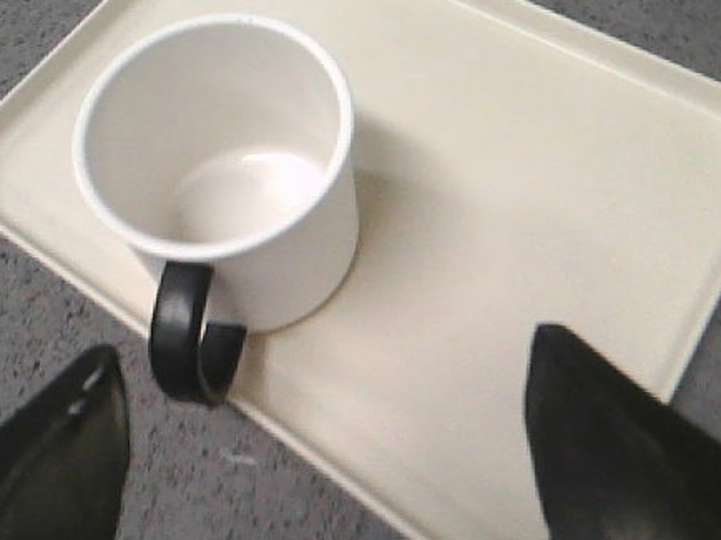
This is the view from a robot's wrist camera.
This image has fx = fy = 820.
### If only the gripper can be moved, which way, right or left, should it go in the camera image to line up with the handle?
Left.

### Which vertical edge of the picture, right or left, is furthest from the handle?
Right.

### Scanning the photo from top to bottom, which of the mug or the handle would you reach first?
The mug.

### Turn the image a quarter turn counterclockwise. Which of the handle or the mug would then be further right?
The handle.

